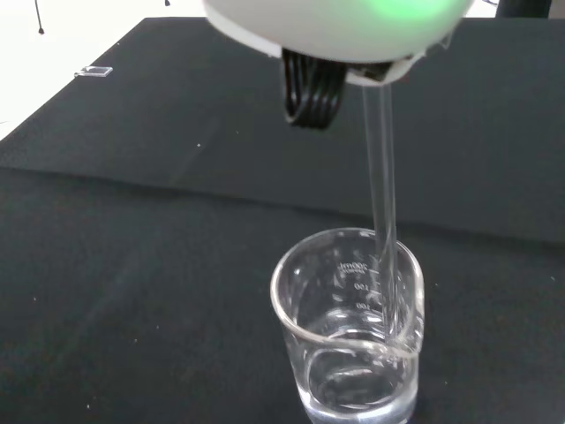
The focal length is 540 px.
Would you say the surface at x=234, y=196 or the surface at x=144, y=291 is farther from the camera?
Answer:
The surface at x=234, y=196 lies farther out.
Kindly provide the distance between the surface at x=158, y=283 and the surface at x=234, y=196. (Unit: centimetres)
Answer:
Around 10.0 centimeters, point to point.
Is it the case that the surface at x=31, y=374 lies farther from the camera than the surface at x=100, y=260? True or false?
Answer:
False
